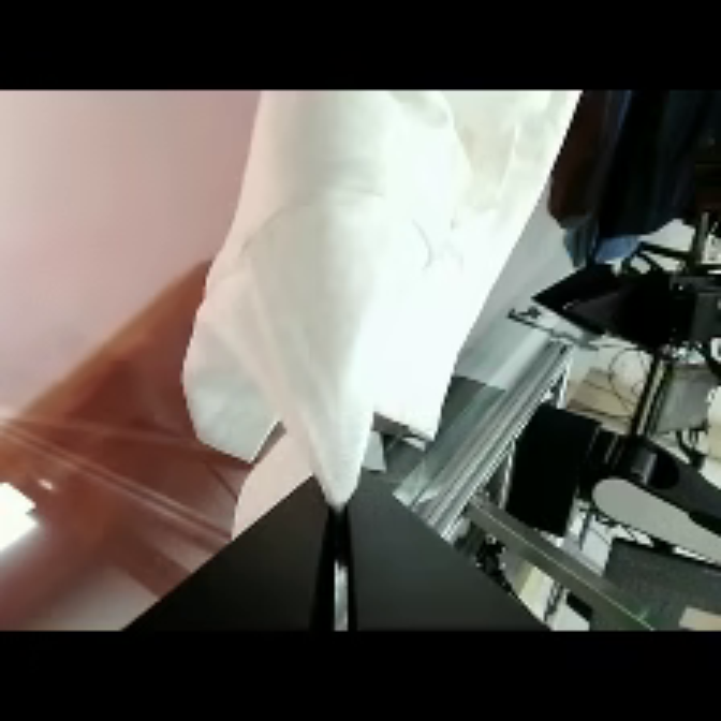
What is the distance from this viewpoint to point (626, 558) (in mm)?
1805

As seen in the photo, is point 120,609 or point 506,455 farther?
point 506,455

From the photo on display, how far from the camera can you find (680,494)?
0.776 meters

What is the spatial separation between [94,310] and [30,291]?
1.08 inches

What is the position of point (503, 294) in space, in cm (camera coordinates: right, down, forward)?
(15.7, -7.3, 72.6)

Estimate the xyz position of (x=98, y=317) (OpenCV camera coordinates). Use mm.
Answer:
(-79, -18, 257)

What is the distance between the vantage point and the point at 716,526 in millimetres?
760

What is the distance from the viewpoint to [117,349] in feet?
0.889

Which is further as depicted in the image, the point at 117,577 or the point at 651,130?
the point at 651,130

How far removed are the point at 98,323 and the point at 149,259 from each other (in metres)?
0.029

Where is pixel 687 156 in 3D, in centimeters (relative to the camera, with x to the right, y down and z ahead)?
(40.7, -25.1, 89.6)

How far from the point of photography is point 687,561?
175.5 centimetres

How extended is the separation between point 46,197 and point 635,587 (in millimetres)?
1877

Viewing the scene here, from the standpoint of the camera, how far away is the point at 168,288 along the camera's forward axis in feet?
0.924

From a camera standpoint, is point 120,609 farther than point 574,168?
No

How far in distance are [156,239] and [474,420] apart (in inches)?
19.71

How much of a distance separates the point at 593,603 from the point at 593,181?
0.450m

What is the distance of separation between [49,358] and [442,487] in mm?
509

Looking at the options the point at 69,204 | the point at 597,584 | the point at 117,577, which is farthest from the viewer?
the point at 597,584

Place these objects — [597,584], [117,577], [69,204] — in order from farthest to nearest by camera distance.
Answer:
1. [597,584]
2. [117,577]
3. [69,204]

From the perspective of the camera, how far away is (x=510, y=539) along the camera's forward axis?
695 millimetres

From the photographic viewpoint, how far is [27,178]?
0.215m

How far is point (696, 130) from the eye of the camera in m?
0.878
